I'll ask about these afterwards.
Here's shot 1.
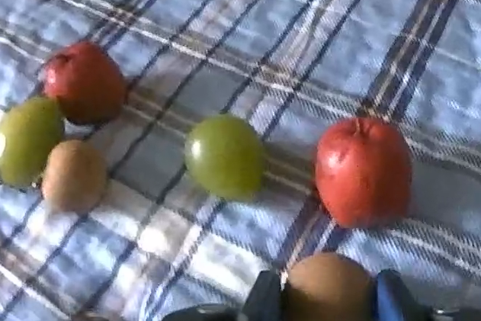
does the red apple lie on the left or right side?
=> right
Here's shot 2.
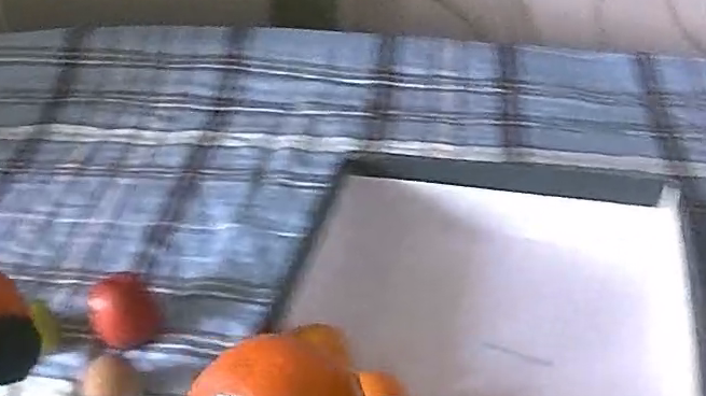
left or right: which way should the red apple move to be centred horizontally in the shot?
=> right
